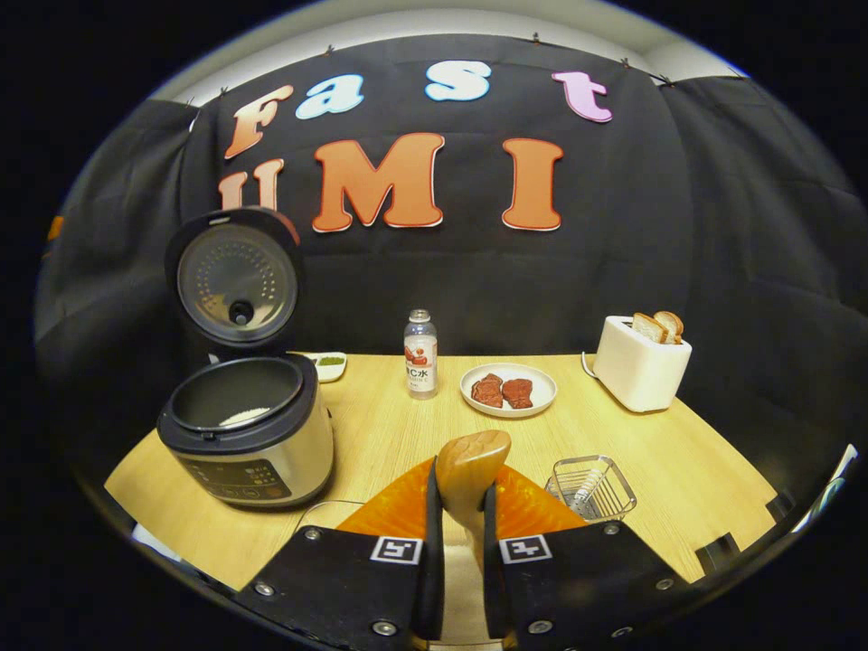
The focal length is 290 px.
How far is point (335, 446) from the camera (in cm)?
42.5
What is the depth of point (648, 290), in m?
0.780
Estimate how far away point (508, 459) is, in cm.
40.7
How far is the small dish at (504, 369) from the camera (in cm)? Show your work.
Physical size ≈ 21.2 cm
Edges: (460, 386), (556, 394)
Apparent size = √((556 - 460)² + (394 - 386)²) = 96 px
Depth = focal length × physical size / apparent size = 290 × 21.2 / 96 = 64.0 cm
